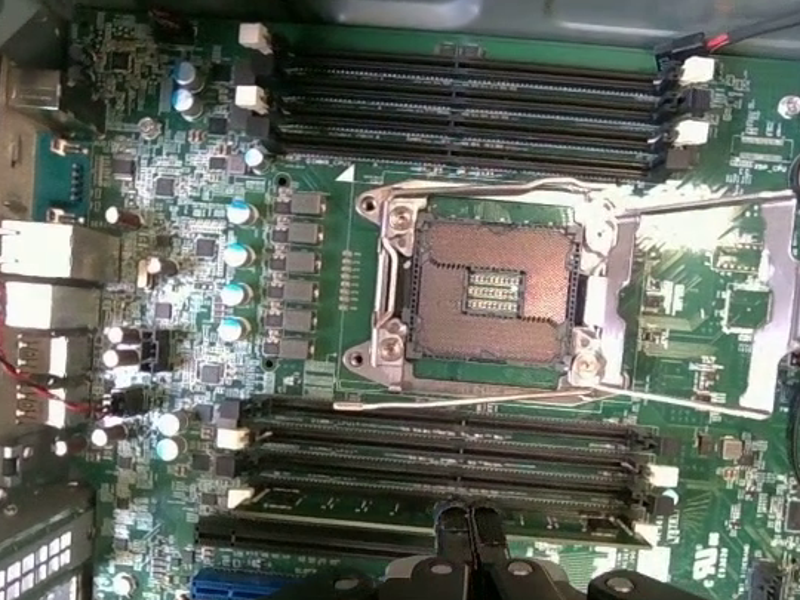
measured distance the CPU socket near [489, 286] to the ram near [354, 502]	9.2 cm.
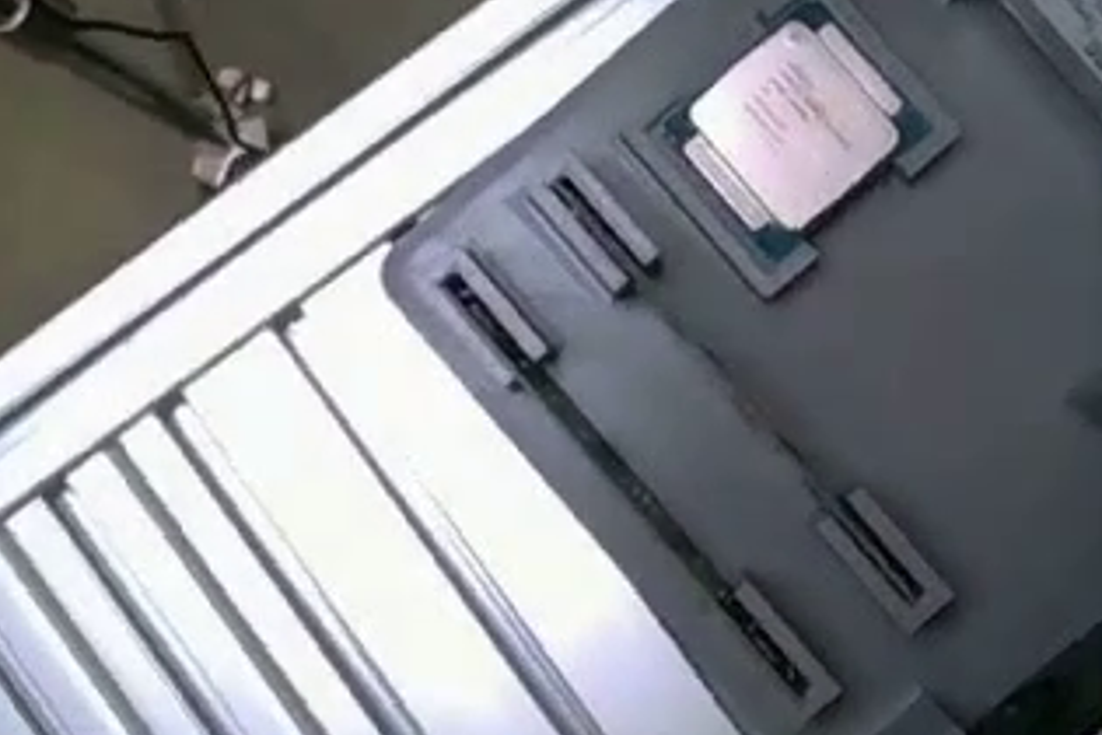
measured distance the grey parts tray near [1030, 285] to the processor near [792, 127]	7.3 cm.
